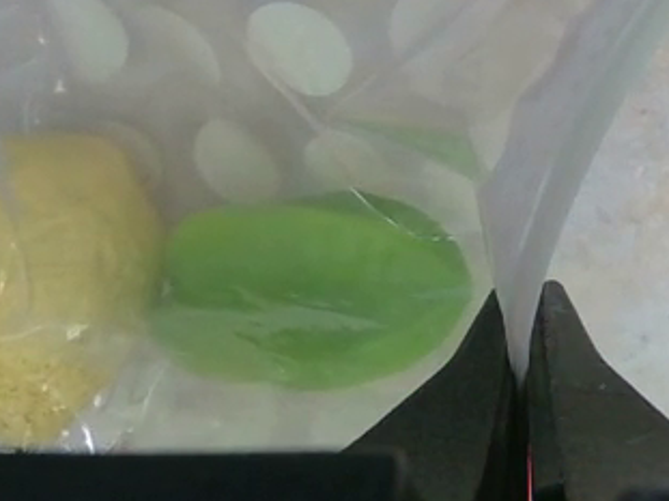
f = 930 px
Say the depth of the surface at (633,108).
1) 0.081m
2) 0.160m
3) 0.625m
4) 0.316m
4) 0.316m
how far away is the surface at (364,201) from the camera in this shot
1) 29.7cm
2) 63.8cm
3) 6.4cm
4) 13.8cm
1) 29.7cm
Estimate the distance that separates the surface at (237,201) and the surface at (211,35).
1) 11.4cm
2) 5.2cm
2) 5.2cm
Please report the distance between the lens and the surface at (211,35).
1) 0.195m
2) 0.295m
2) 0.295m
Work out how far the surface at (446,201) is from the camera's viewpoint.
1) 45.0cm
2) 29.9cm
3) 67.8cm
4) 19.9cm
2) 29.9cm
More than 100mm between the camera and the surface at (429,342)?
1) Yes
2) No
1) Yes
